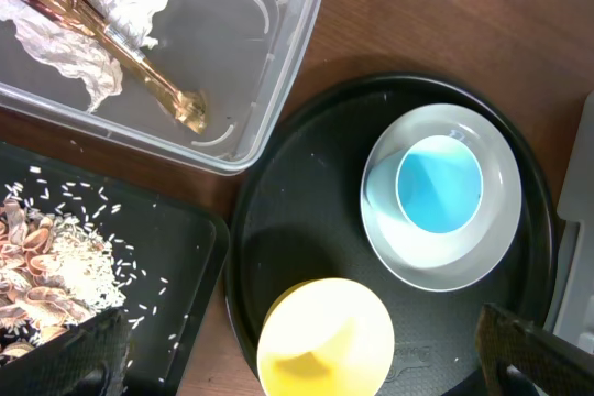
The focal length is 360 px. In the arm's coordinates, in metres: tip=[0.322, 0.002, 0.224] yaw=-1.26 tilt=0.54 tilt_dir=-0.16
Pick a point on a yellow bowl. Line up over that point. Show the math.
Yellow bowl: at (326, 340)
Spot straight below the gripper: (237, 240)
Error right in the picture ≈ 0.085 m
Error up in the picture ≈ -0.098 m
Picture right, in the arm's axes = (cos(yaw), sin(yaw)) = (cos(-1.26), sin(-1.26)) = (0.306, -0.952)
Picture up, in the arm's axes = (-sin(yaw), cos(yaw)) = (0.952, 0.306)
Move = error right * picture right + error up * picture up = 0.085 * (0.306, -0.952) + (-0.098) * (0.952, 0.306) = (-0.067, -0.111) m
New position = tip + move = (0.322, 0.002) + (-0.067, -0.111) = (0.255, -0.109) m
Length of the move = sqrt((-0.067)^2 + (-0.111)^2) = 0.130 m
Lined up already (within 0.02 m)? 0.130 >= 0.02, so no
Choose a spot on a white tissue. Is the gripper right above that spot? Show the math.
White tissue: at (62, 48)
Spot straight below the gripper: (237, 240)
Error right in the picture ≈ -0.137 m
Error up in the picture ≈ 0.150 m
Picture right, in the arm's axes = (cos(yaw), sin(yaw)) = (cos(-1.26), sin(-1.26)) = (0.306, -0.952)
Picture up, in the arm's axes = (-sin(yaw), cos(yaw)) = (0.952, 0.306)
Move = error right * picture right + error up * picture up = -0.137 * (0.306, -0.952) + 0.150 * (0.952, 0.306) = (0.101, 0.176) m
New position = tip + move = (0.322, 0.002) + (0.101, 0.176) = (0.423, 0.178) m
Length of the move = sqrt(0.101^2 + 0.176^2) = 0.203 m
Lined up (within 0.02 m)? 0.203 >= 0.02, so no
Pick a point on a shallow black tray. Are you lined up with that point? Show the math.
Shallow black tray: at (299, 238)
Spot straight below the gripper: (237, 240)
Error right in the picture ≈ 0.059 m
Error up in the picture ≈ 0.001 m
Picture right, in the arm's axes = (cos(yaw), sin(yaw)) = (cos(-1.26), sin(-1.26)) = (0.306, -0.952)
Picture up, in the arm's axes = (-sin(yaw), cos(yaw)) = (0.952, 0.306)
Move = error right * picture right + error up * picture up = 0.059 * (0.306, -0.952) + 0.001 * (0.952, 0.306) = (0.019, -0.056) m
New position = tip + move = (0.322, 0.002) + (0.019, -0.056) = (0.341, -0.054) m
Length of the move = sqrt(0.019^2 + (-0.056)^2) = 0.059 m
Lined up (within 0.02 m)? 0.059 >= 0.02, so no
